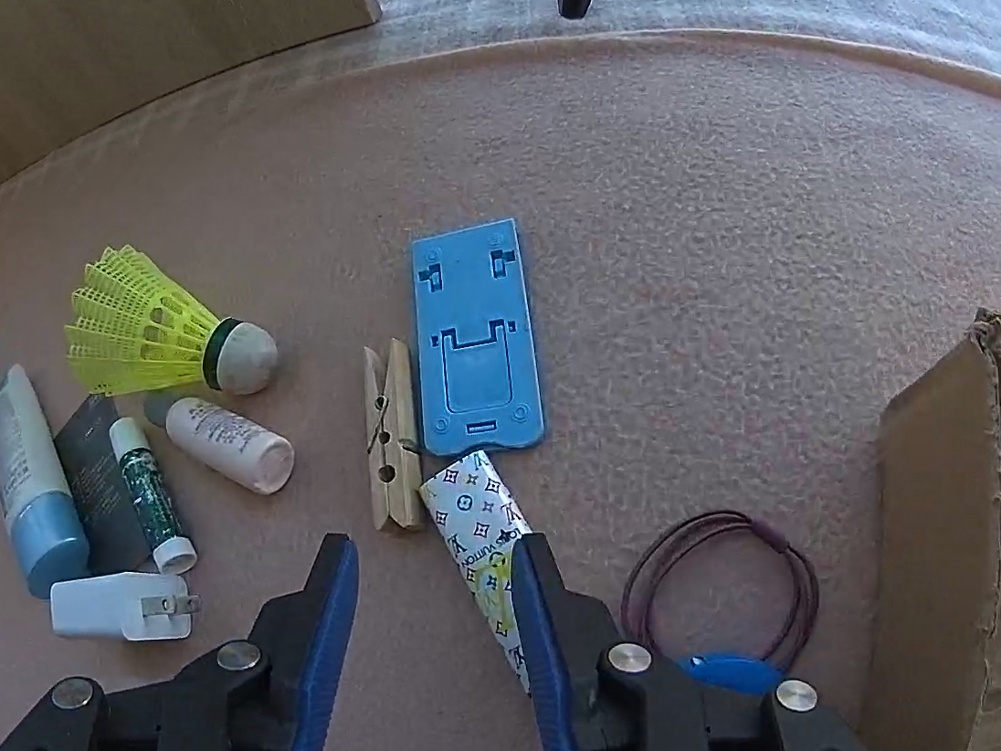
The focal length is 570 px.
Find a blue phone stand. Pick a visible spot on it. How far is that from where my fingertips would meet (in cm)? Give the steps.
Where the fingertips would meet: pixel (436, 561), depth ≈ 12.9 cm
Blue phone stand: pixel (478, 338), depth ≈ 17.4 cm
Forward = object depth - fingertip depth = 17.4 - 12.9 = 4.5 cm
Right of the fingertips ≈ 1.3 cm
Down from the fingertips ≈ -5.7 cm
Total distance = √(forward² + right² + down²) = √(4.5² + 1.3² + (-5.7)²) = 7.4 cm
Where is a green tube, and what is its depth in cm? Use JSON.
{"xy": [147, 493], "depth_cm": 19.4}
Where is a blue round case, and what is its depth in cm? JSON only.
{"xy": [732, 671], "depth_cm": 11.3}
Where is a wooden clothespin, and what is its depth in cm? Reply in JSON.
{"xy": [391, 448], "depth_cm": 16.7}
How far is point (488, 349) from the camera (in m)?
0.172
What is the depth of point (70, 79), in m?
0.310
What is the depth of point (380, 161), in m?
0.221
